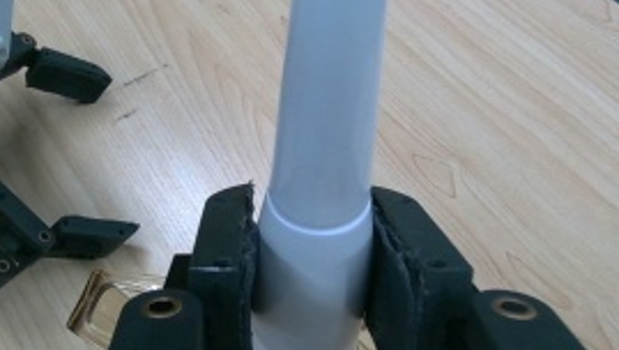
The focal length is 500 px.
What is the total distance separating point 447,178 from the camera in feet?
0.90

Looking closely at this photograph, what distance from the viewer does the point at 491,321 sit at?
69 millimetres

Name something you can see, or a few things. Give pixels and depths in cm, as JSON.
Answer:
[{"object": "white plastic tube", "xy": [330, 93], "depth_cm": 7.5}]

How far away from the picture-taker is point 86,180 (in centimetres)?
26.1

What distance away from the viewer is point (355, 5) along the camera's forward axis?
0.233 feet

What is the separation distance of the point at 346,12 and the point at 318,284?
45mm

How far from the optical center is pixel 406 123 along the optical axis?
291 mm

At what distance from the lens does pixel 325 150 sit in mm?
79

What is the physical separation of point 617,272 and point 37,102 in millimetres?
324

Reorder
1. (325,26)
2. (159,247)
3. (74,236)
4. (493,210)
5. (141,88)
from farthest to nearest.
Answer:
(141,88), (493,210), (159,247), (74,236), (325,26)

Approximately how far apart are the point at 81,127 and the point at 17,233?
10.0cm

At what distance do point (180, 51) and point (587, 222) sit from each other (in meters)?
0.25

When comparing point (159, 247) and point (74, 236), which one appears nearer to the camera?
point (74, 236)

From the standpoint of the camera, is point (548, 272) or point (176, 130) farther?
point (176, 130)

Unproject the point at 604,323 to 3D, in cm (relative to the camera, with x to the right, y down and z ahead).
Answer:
(13.6, 6.9, 24.2)

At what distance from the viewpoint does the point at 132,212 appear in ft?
0.83

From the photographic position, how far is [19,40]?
0.24m

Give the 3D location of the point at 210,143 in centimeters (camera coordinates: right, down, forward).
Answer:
(-5.6, -1.7, 27.6)
